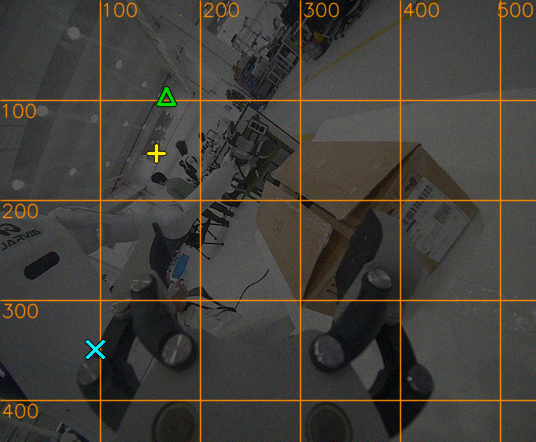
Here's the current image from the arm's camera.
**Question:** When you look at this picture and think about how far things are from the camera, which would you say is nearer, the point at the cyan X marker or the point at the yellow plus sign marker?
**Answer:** point at the cyan X marker

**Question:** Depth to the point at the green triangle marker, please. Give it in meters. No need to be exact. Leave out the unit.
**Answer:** 5.52

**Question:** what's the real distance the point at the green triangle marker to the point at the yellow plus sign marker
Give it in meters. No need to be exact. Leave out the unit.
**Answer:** 1.63

